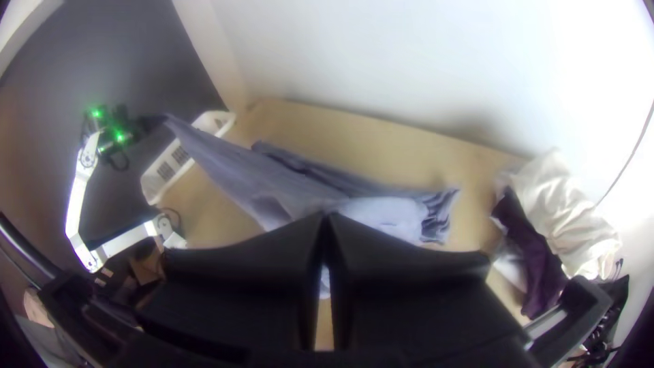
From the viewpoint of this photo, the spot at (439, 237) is 0.41 metres away.
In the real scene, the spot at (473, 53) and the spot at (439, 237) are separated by 0.48 metres, point to point.
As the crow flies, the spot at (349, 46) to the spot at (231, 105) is 1.33 metres.
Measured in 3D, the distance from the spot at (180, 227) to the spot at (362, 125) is 0.68 metres.
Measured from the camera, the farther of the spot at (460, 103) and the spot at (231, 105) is the spot at (231, 105).
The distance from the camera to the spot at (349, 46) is 0.73 metres.
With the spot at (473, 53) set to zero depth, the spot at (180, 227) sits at 0.13 metres.
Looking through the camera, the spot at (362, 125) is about 0.73 metres away.
